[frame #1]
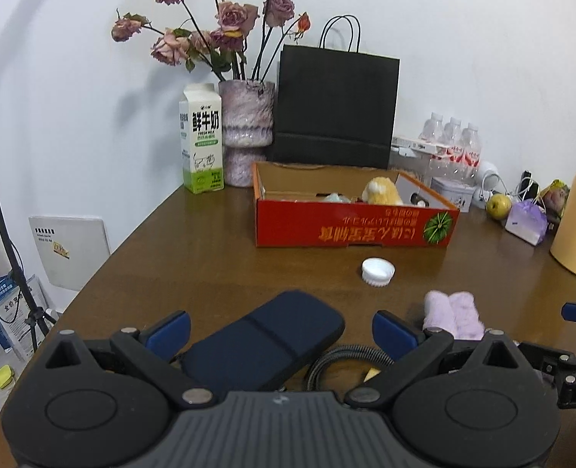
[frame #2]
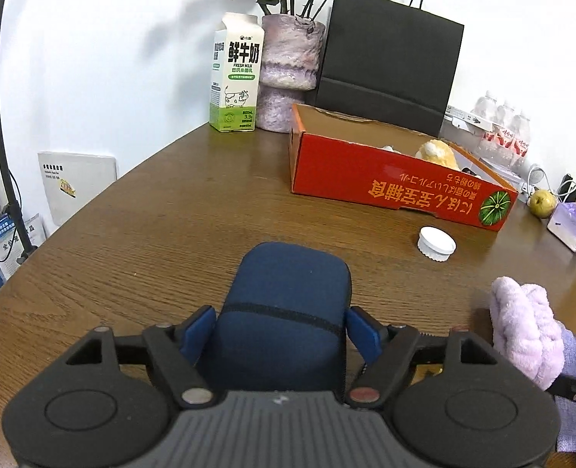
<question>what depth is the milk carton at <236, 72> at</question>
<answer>Approx. 17.4 in.</answer>
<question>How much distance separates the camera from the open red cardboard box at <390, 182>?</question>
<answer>Approx. 12.1 in.</answer>
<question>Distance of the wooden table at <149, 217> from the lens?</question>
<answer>Approx. 9.5 in.</answer>
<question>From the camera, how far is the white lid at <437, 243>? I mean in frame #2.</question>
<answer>Approx. 9.9 in.</answer>
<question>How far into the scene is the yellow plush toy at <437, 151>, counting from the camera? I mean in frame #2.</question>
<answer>Approx. 13.7 in.</answer>
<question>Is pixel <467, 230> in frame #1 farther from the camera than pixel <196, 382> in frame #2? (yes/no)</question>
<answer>Yes.</answer>
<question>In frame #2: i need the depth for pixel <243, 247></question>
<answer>Approx. 9.0 in.</answer>
